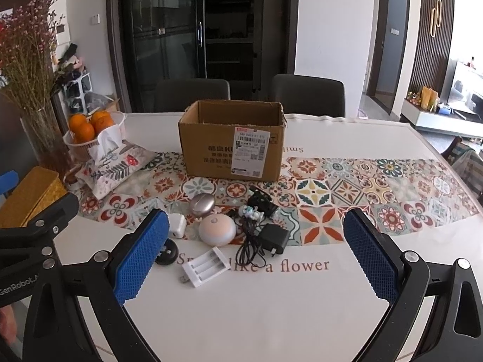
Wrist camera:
Judging by the image, how wide do you think the cardboard box seen at (228, 139) is, in cm?

Approximately 23.3 centimetres

Next: the white battery holder seen at (212, 263) or the patterned table runner, which is closer to the camera?

The white battery holder

Give me the depth of the cardboard box seen at (228, 139). Answer in cm.

Approximately 47.1 centimetres

